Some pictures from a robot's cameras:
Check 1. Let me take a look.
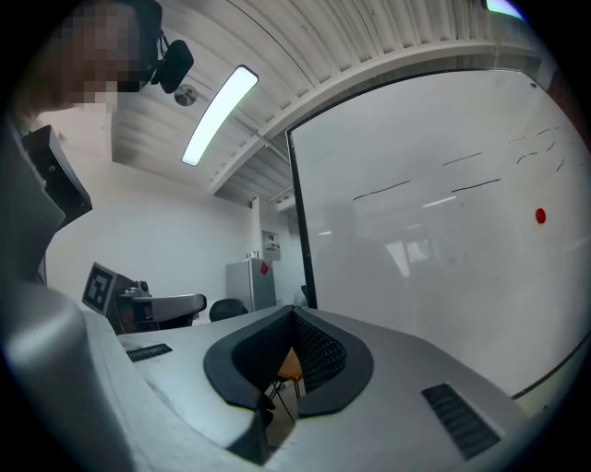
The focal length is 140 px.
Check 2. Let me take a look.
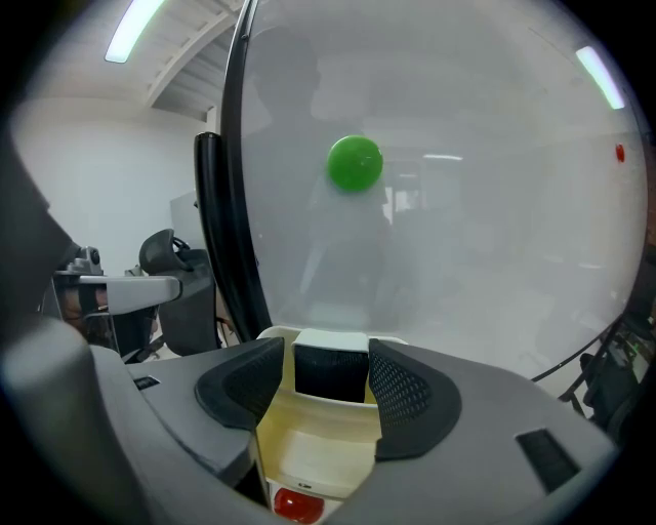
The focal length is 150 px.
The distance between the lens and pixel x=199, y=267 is 0.5m.
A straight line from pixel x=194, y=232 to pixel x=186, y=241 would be 0.2m long.
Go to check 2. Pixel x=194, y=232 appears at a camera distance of 1.5m.
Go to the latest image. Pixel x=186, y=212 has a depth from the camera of 1.4m.
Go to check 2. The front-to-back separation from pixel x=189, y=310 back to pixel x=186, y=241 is 1.1m.
